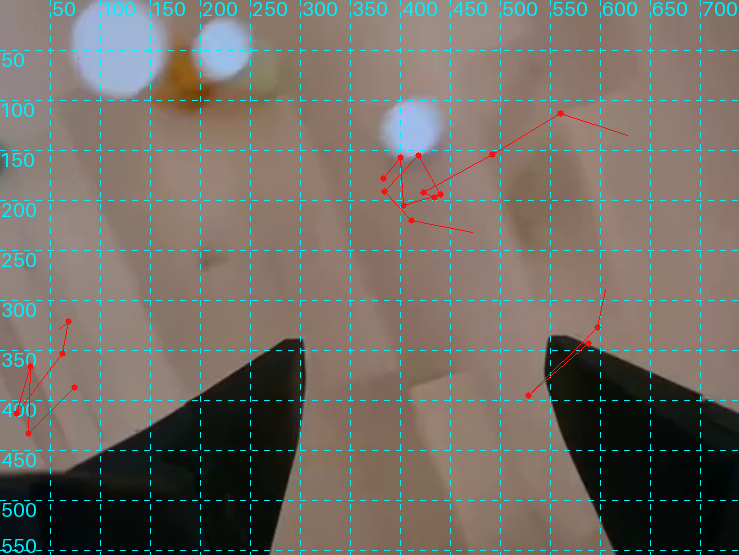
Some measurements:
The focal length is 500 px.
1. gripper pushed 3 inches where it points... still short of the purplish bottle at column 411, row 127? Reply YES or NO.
YES
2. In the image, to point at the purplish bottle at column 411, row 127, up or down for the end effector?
Looks like up.
